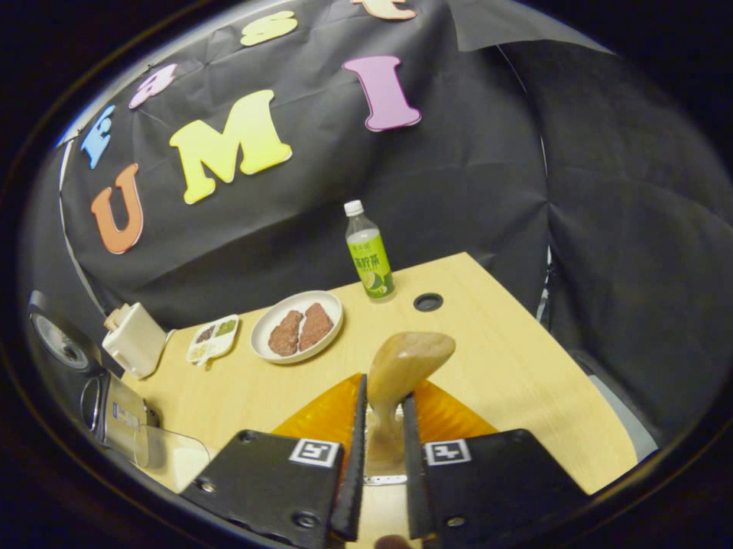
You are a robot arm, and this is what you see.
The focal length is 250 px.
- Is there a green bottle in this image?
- yep
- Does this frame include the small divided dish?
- yep
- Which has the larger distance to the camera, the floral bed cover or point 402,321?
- not in view
